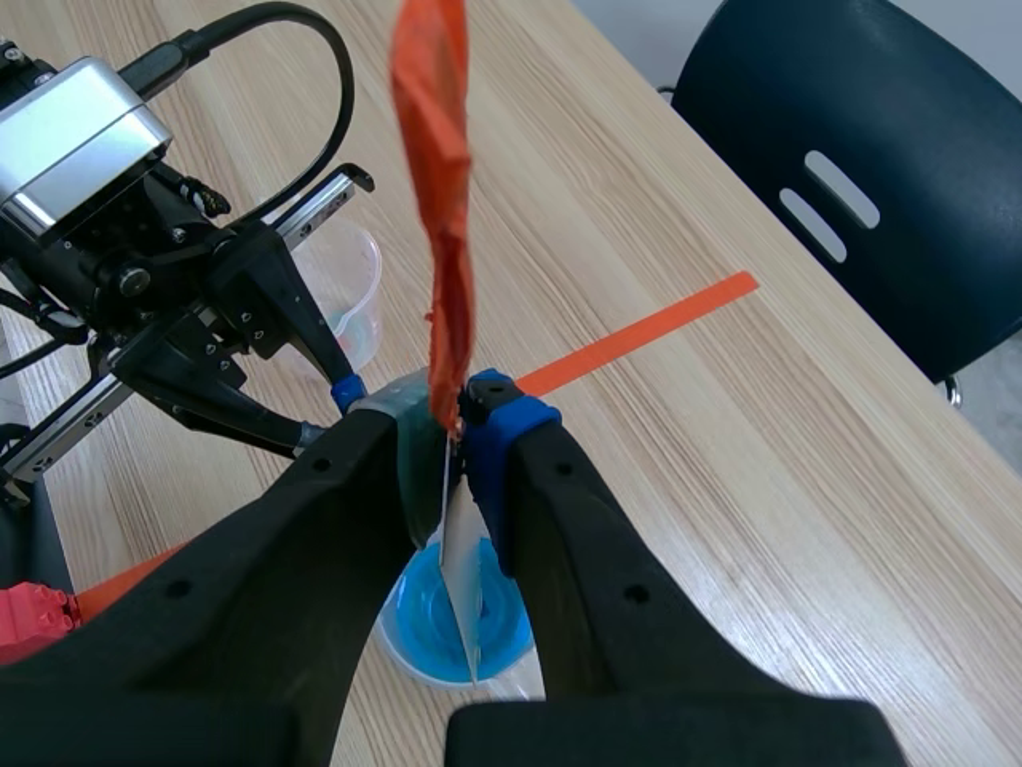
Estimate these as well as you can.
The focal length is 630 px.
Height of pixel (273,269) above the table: 9 inches
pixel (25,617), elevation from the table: 1 inch
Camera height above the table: 16 inches
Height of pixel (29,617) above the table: 1 inch
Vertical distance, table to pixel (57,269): 9 inches
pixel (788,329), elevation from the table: 0 inches
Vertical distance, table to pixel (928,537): 0 inches
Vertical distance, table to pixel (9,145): 11 inches
